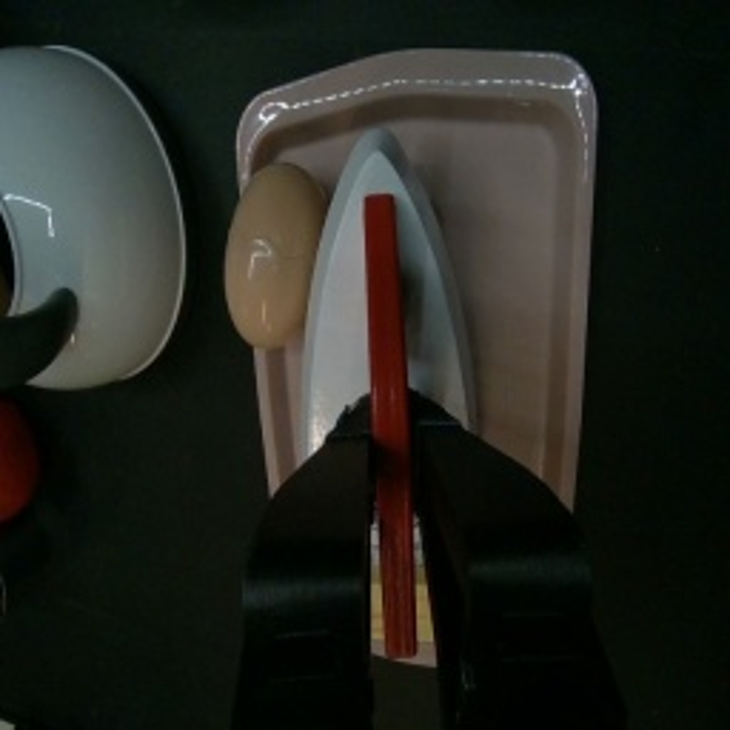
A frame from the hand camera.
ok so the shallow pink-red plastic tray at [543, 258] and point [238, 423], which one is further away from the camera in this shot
point [238, 423]

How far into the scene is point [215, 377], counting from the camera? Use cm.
26.1 centimeters

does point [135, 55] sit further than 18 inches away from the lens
nope

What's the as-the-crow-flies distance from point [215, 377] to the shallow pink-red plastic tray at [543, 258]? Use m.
0.183 meters

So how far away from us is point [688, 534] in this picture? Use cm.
21.5 centimeters

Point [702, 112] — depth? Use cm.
17.7 centimeters

